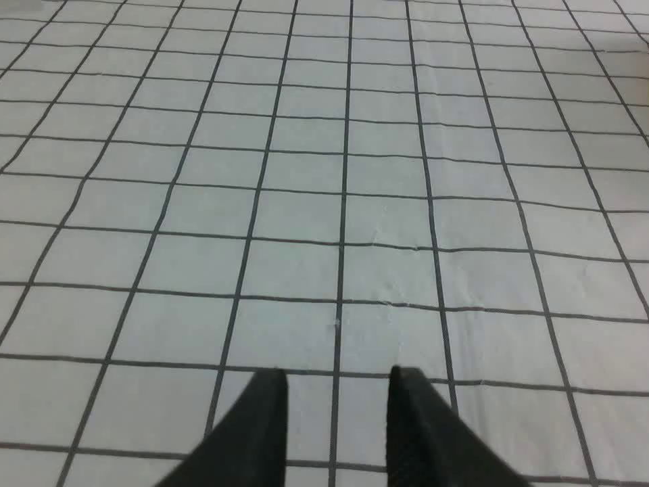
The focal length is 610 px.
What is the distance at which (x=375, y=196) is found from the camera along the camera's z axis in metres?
0.337

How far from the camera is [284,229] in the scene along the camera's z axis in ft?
1.029

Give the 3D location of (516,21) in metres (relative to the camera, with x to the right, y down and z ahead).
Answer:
(0.159, -0.185, 0.515)

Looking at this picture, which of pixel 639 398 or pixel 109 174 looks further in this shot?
pixel 109 174

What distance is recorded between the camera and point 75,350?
25.5 centimetres

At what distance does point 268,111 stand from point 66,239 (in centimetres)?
15.6

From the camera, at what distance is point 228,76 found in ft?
1.402

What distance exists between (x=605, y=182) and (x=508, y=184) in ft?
0.187

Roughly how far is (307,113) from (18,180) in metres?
0.176

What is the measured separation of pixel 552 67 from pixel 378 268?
25.7cm

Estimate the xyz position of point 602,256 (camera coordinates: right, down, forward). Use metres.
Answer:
(0.140, 0.007, 0.311)

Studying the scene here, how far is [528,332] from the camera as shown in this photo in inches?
10.83

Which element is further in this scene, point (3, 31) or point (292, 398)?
point (3, 31)

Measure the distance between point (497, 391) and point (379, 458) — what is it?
60 millimetres

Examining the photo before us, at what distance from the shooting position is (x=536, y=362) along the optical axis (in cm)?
26.4

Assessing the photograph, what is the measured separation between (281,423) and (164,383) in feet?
0.517

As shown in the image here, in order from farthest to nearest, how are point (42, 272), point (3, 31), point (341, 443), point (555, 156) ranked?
1. point (3, 31)
2. point (555, 156)
3. point (42, 272)
4. point (341, 443)

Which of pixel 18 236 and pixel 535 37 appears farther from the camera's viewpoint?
pixel 535 37

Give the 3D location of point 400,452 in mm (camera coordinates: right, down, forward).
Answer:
(12, 34, 99)

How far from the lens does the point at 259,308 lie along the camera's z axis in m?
0.277

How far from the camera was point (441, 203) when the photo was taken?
335 millimetres

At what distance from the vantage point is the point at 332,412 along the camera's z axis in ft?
0.786

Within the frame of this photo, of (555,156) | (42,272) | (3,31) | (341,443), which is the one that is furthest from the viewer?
(3,31)
